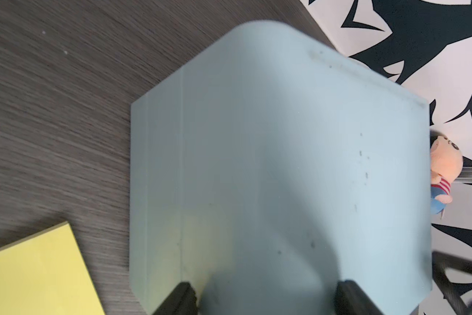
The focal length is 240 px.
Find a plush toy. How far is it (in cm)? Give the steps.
Pixel: (445, 154)
Opposite edges: (446, 137), (447, 203)
Span in the image = sqrt((447 - 446)**2 + (203 - 137)**2) = 66 px
Real span ~ 13.9 cm
Depth = focal length * real span / span in the image = 240 * 13.9 / 66 = 50.5 cm
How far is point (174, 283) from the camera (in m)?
0.107
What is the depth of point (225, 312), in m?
0.076
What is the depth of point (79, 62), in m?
0.177
